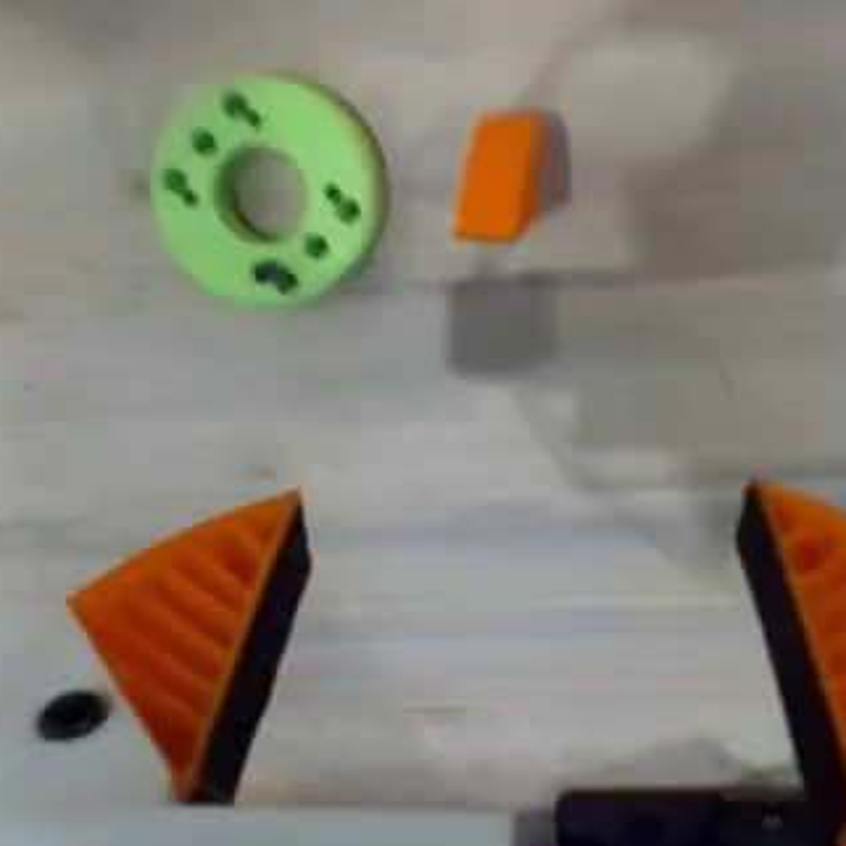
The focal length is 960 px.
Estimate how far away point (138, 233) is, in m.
0.402
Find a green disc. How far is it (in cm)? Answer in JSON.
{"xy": [272, 114], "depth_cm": 36.4}
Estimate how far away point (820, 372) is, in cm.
38.9
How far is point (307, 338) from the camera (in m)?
0.408
